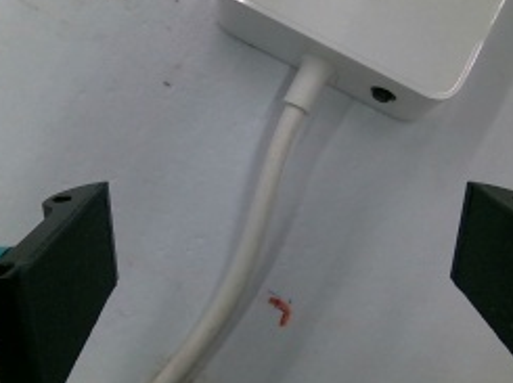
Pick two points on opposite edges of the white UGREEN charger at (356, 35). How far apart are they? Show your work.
True size ≈ 8.2 cm
Edge pixels: (237, 35), (486, 35)
Size in the image = 486 - 237 = 249 px
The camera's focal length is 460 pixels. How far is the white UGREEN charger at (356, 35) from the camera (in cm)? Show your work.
Distance = focal length × true size / size in the image = 460 × 8.2 / 249 = 15.1 cm
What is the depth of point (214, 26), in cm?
17.1
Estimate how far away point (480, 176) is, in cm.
16.9
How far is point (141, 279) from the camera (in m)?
0.168
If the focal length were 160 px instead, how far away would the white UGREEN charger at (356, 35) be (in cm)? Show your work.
Distance = focal length × true size / size in the image = 160 × 8.2 / 249 = 5.3 cm
